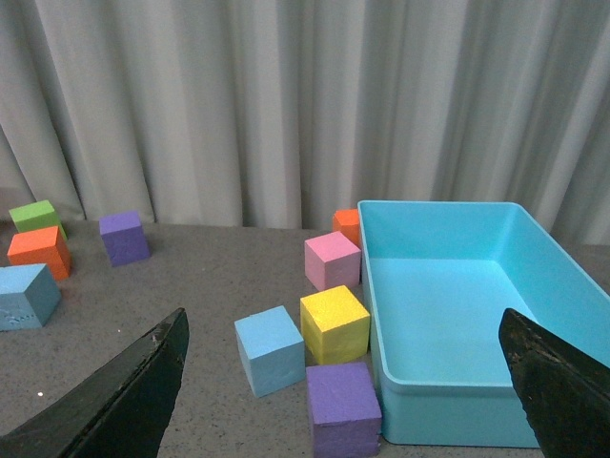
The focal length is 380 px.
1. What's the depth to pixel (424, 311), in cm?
About 51cm from the camera.
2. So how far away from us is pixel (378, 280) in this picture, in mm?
Maybe 570mm.
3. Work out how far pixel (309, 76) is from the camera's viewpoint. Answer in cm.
I'd estimate 61cm.
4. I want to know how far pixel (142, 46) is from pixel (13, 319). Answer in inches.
I get 17in.
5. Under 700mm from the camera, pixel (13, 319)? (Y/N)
Y
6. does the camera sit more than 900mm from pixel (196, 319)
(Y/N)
N
